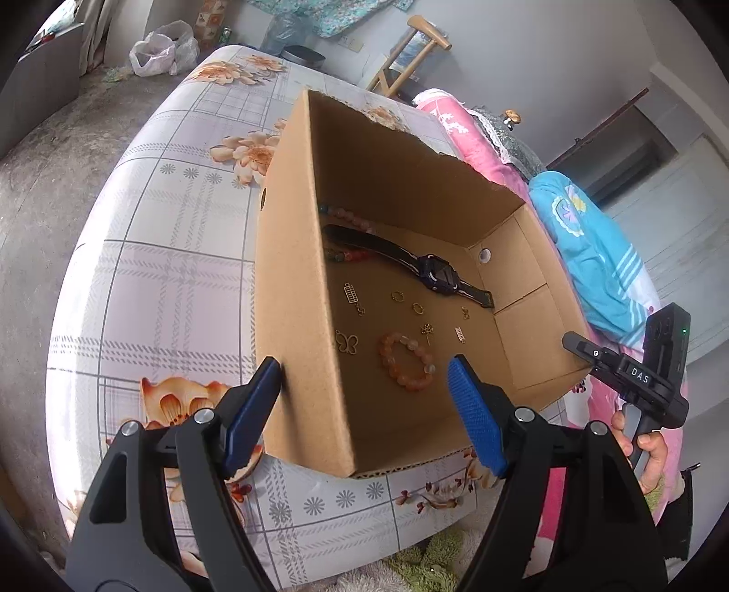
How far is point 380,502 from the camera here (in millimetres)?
170

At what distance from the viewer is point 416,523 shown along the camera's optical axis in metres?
0.172

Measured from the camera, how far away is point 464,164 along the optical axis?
0.243m

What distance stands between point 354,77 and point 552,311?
2065 mm

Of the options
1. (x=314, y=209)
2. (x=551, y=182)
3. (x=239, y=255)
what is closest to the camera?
(x=314, y=209)

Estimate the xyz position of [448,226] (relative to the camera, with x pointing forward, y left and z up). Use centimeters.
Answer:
(32.4, -10.0, 7.9)

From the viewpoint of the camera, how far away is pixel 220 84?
0.277m

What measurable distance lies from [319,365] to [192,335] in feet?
0.381

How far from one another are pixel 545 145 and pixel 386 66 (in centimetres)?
192.6

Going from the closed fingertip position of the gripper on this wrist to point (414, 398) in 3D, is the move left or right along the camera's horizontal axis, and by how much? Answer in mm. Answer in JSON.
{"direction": "right", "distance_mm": 42}

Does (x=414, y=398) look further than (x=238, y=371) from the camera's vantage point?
Yes

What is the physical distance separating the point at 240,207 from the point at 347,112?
0.121m

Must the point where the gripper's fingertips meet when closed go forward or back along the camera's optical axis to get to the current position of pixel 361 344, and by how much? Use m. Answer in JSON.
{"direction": "forward", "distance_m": 0.091}

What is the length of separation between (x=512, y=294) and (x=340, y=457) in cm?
31.2

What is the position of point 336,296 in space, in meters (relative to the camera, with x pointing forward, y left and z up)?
(0.229, 0.024, -0.005)

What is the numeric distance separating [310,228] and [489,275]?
0.302 m

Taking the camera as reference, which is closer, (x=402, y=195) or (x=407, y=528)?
(x=407, y=528)

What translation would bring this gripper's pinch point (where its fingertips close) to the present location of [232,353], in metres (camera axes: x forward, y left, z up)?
(0.038, 0.089, -0.007)

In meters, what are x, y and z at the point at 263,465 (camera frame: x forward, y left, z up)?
(0.145, 0.065, -0.111)

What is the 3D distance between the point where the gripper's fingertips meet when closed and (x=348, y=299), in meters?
0.109

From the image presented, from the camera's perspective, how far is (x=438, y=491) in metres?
0.197

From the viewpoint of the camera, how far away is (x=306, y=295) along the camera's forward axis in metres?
0.109

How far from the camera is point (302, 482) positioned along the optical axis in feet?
0.498

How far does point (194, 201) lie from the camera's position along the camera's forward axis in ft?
0.640

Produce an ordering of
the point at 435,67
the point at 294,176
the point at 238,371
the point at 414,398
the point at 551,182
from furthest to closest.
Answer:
the point at 435,67 > the point at 551,182 > the point at 414,398 > the point at 238,371 > the point at 294,176

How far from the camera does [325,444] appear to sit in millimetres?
86

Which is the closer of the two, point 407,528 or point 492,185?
point 407,528
